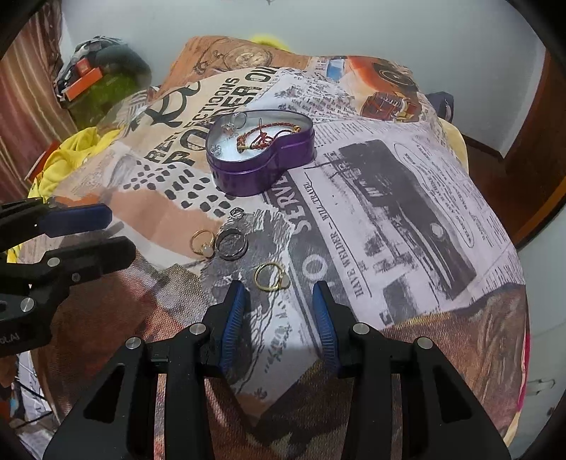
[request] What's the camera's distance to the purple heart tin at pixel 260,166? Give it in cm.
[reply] 15.7cm
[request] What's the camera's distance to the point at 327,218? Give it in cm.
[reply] 14.8cm
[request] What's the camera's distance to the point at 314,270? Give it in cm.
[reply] 12.8cm
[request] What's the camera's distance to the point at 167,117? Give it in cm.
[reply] 24.6cm
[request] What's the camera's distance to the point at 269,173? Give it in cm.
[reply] 16.7cm
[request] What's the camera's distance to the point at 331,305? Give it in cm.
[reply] 9.7cm
